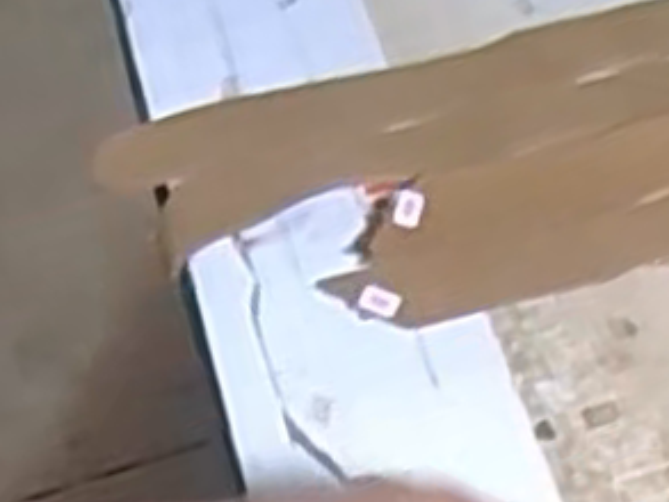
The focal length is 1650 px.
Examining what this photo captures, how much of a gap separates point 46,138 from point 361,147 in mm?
1136

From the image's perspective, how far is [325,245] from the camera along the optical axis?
1.199 feet

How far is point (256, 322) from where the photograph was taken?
14.18 inches

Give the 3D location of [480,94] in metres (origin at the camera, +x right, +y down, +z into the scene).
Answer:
(0.034, -0.036, 0.378)

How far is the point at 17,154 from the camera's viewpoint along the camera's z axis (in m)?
1.48

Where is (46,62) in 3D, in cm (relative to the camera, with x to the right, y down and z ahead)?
(-25.7, -16.9, 149.5)

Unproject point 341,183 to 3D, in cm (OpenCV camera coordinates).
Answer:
(0.2, -1.5, 37.1)

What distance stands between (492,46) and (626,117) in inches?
1.50

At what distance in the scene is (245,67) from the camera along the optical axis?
15.36 inches

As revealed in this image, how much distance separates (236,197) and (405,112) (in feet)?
0.14

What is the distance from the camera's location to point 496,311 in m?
0.35

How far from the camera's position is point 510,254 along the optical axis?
0.35 m

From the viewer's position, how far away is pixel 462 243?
1.168 feet

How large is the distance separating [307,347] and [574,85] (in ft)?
0.29

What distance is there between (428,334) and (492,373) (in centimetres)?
1.6

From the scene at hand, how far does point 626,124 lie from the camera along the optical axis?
1.213ft

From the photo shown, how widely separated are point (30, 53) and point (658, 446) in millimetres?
1234

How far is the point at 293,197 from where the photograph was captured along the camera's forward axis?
1.217 ft
